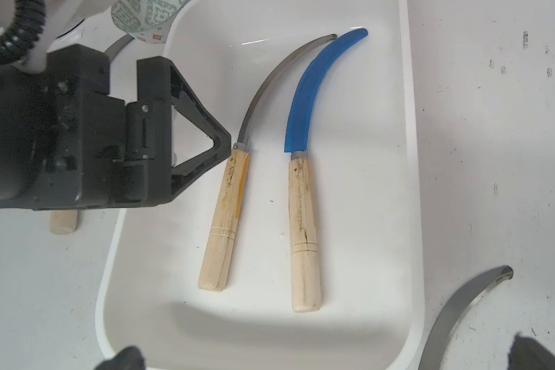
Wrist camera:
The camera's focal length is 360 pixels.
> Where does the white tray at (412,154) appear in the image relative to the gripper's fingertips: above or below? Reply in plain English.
The white tray at (412,154) appears above the gripper's fingertips in the image.
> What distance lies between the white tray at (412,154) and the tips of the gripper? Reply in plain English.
The straight-line distance between the gripper tips and the white tray at (412,154) is 20.1 cm.
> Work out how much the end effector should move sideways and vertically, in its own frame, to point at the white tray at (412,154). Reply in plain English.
The sideways and vertical offset from the gripper's axis to the white tray at (412,154) is 8.3 cm to the right and 3.3 cm down.
